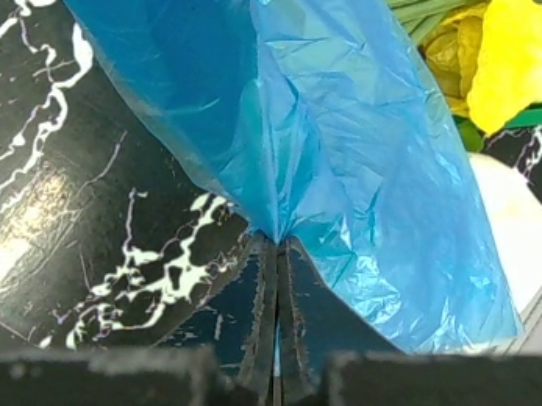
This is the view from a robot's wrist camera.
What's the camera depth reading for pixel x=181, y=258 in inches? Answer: 17.2in
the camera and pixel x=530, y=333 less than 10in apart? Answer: Nope
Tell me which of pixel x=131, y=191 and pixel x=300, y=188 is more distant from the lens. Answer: Pixel x=131, y=191
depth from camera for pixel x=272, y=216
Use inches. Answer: 5.4in
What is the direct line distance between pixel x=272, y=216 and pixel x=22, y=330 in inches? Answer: 13.0in
